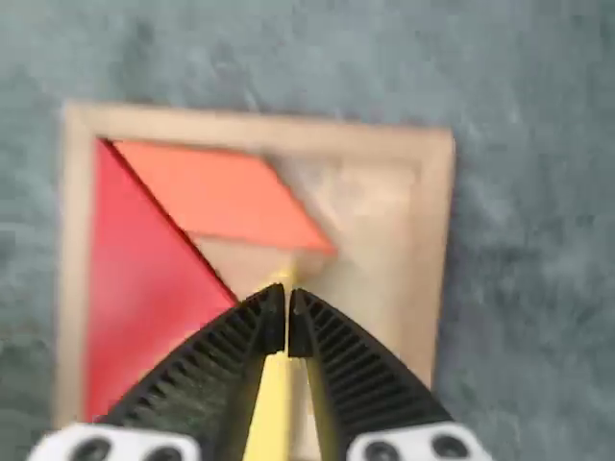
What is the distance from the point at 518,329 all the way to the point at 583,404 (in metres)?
0.033

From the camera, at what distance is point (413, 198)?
0.139 metres

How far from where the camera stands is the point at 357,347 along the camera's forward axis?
0.334 feet

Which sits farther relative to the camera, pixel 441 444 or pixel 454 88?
pixel 454 88

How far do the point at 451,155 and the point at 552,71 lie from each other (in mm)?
43

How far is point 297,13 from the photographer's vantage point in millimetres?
145

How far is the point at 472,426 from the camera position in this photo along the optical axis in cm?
14.5

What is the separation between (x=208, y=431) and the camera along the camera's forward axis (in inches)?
2.99

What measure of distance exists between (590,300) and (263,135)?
0.117 metres

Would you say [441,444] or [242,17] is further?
[242,17]

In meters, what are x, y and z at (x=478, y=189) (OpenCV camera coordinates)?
(0.057, -0.011, 0.141)

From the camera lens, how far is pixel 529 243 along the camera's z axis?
0.141m

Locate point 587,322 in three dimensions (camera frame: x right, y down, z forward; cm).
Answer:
(9.1, 3.1, 14.0)

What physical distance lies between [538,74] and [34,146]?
0.172 metres

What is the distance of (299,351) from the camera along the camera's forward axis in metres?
0.118

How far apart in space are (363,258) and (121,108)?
96 millimetres

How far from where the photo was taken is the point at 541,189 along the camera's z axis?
14.0cm

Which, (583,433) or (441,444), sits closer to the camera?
(441,444)

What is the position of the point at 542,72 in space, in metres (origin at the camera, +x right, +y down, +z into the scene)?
(0.075, -0.048, 0.138)

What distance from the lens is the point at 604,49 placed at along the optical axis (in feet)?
0.446

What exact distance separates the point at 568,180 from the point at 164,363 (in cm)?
13.0
